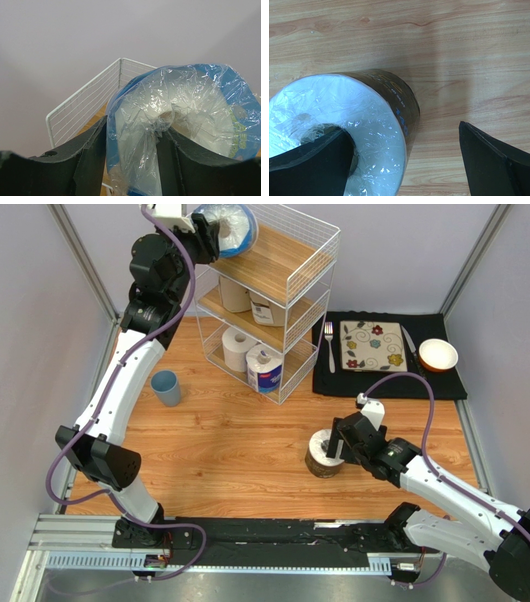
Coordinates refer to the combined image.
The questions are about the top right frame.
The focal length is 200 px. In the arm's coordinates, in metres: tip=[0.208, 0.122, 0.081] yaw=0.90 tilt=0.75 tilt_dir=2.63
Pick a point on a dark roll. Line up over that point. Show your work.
Dark roll: pixel (334, 109)
Where the gripper would land: (406, 126)
Gap right in the image ≈ -0.035 m
Gap up in the image ≈ 0.020 m
Image right, in the arm's axes = (cos(yaw), sin(yaw)) = (cos(0.90), sin(0.90)) = (0.622, 0.783)
Image up, in the arm's axes = (-sin(yaw), cos(yaw)) = (-0.783, 0.622)
Move = gap right × image right + gap up × image up = -0.035 × (0.622, 0.783) + 0.020 × (-0.783, 0.622) = (-0.037, -0.015) m
New position = tip + move = (0.208, 0.122) + (-0.037, -0.015) = (0.171, 0.107) m
Length of the move = √((-0.037)² + (-0.015)²) = 0.040 m
Lined up before moving (within 0.02 m)? 0.040 ≥ 0.02, so no
